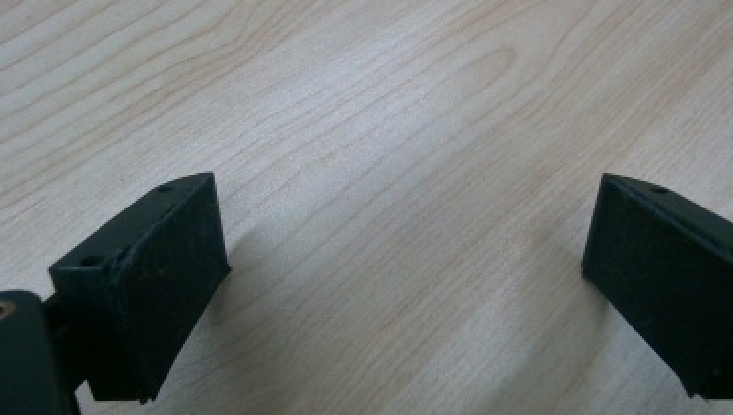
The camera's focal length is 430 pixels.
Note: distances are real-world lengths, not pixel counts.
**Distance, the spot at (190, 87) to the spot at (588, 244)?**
11cm

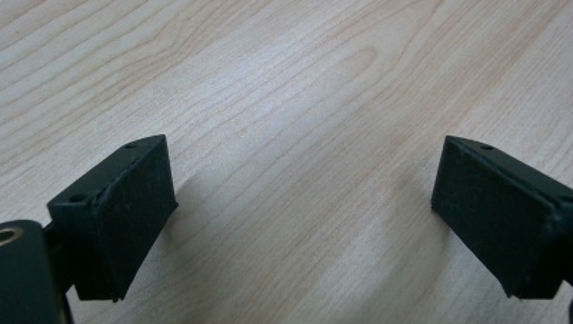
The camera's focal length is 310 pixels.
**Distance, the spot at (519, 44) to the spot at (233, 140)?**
12cm

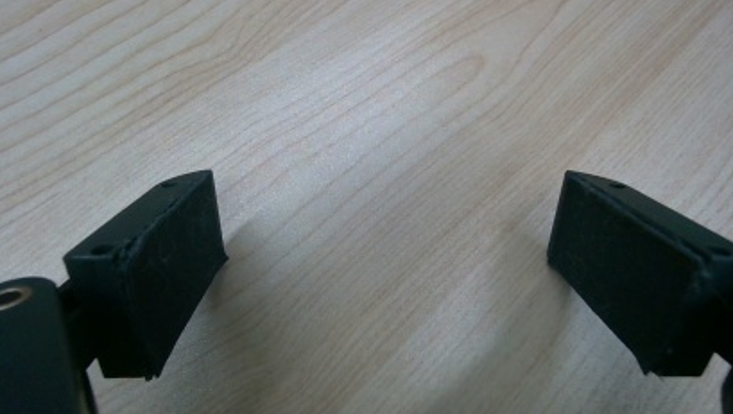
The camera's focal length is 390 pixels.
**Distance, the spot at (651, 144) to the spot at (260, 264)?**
12cm

